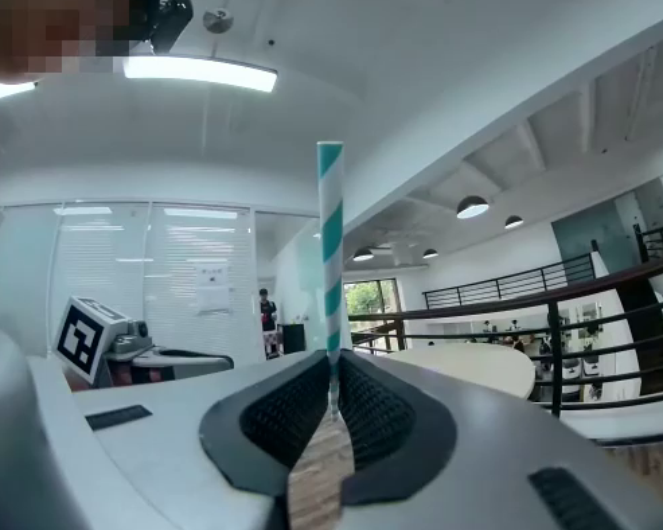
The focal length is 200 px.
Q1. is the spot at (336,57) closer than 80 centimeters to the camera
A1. no

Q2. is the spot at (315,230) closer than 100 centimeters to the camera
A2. no

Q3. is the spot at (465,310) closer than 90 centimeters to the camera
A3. no

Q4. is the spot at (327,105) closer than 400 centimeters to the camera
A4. yes

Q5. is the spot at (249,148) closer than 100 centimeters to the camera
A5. no

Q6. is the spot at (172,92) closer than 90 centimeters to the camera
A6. no

